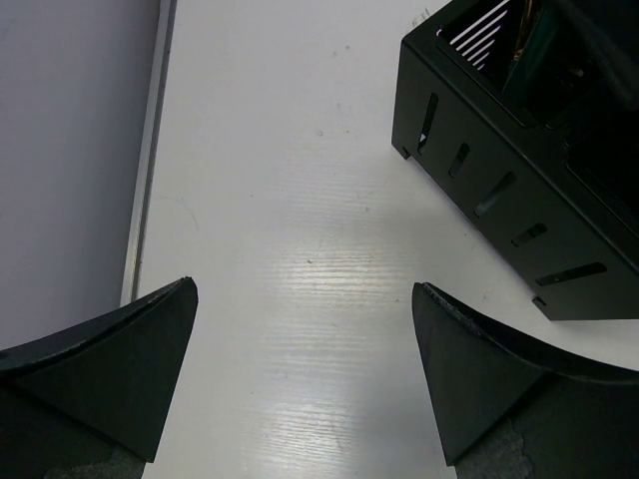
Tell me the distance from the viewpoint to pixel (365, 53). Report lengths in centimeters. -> 35.9
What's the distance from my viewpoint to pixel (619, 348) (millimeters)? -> 282
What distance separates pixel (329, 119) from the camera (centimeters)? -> 35.1
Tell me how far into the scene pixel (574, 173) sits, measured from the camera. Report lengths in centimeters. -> 18.5
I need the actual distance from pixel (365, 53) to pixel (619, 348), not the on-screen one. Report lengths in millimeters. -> 317
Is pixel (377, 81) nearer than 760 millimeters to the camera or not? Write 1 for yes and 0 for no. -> 1
